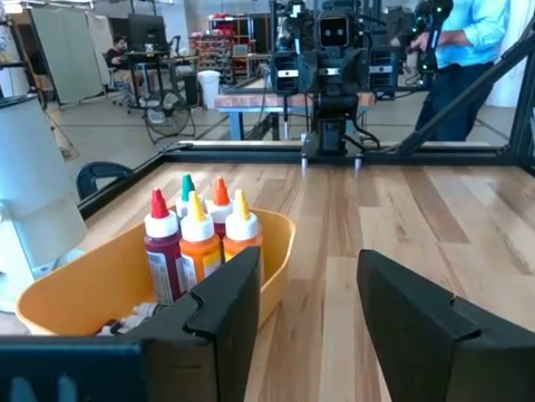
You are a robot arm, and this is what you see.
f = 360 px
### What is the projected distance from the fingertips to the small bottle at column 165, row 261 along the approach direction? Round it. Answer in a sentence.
The small bottle at column 165, row 261 lies ahead of the gripper tips, along the gripper axis, by 19 cm.

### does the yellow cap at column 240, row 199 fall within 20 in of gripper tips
Yes.

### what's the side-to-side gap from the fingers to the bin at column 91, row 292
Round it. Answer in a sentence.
To line the gripper up with the bin at column 91, row 292, it needs to move 18 cm left.

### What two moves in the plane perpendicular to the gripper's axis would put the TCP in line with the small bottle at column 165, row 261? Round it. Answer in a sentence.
To center the small bottle at column 165, row 261 on the tool axis, the gripper moves 12 cm left and 10 cm down.

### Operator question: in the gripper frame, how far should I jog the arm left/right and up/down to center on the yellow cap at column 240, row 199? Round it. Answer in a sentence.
The sideways and vertical offset from the gripper's axis to the yellow cap at column 240, row 199 is 5 cm left and 4 cm down.

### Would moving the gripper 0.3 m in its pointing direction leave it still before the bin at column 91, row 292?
No.

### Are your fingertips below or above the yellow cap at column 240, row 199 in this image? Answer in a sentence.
The fingertips appear below the yellow cap at column 240, row 199 in the image.

